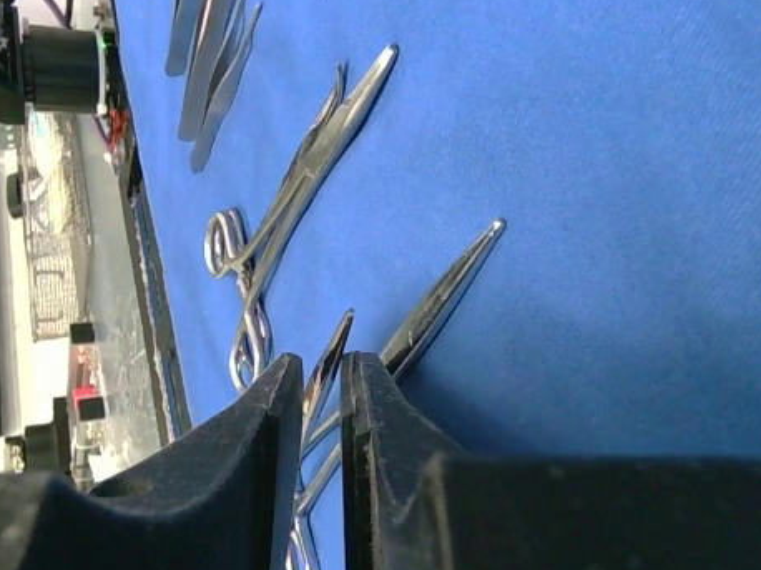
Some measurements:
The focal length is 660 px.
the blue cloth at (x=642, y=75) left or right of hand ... right
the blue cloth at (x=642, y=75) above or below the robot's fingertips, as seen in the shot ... above
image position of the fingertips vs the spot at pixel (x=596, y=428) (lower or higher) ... higher
